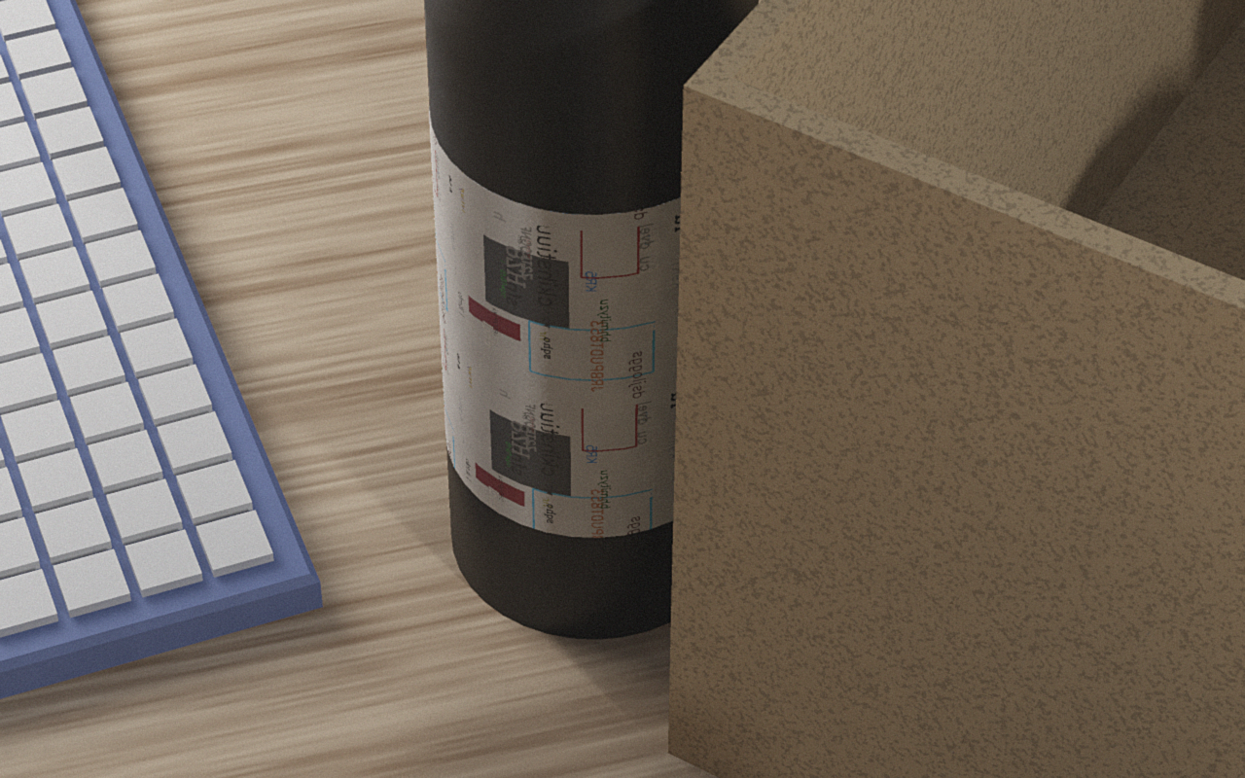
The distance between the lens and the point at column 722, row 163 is 66.6 cm.
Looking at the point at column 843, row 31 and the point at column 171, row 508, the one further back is the point at column 171, row 508.
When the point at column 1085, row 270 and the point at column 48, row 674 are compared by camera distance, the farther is the point at column 48, row 674.
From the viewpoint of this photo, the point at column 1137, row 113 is 94.5 cm away.
